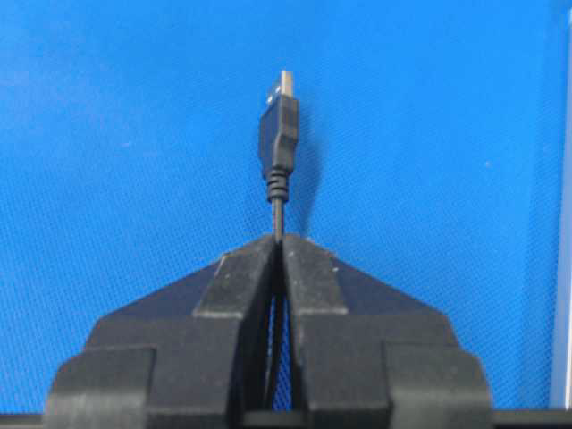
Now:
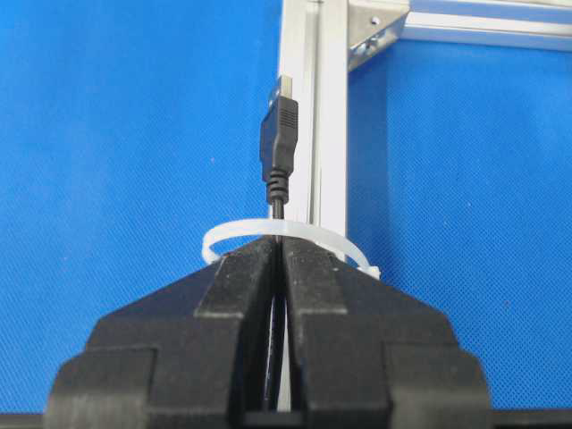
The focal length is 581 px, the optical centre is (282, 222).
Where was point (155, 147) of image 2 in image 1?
[418, 131]
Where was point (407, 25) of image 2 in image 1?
out of view
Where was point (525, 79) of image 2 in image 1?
out of view
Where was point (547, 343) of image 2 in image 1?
out of view
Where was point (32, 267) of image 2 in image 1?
hidden
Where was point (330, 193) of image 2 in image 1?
out of view
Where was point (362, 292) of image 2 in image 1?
on the gripper
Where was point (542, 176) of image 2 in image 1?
out of view
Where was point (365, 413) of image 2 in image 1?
on the gripper
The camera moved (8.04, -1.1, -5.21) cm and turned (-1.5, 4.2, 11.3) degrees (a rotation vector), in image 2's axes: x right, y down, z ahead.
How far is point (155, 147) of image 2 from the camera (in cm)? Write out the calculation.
Same point in image 1: (418, 131)
Lens distortion: small
With the camera's turn undone = (418, 131) rotated by (1.5, -4.2, -11.3) degrees = (353, 96)
Disparity in x = 353 - 155 = 198 px
Pixels from centre = 353 - 282 = 71 px
Depth = (focal length * move right - pixels from centre * move ahead) / disparity = (581 * 8.04 - 71 * (-5.21)) / 198 = (4671.24 - (-369.91)) / 198 = 5041.15 / 198 = 25.5 cm
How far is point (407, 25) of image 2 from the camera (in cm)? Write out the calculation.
Same point in image 1: out of view, so can't triangulate
Depth by eye ≈ 27.2 cm
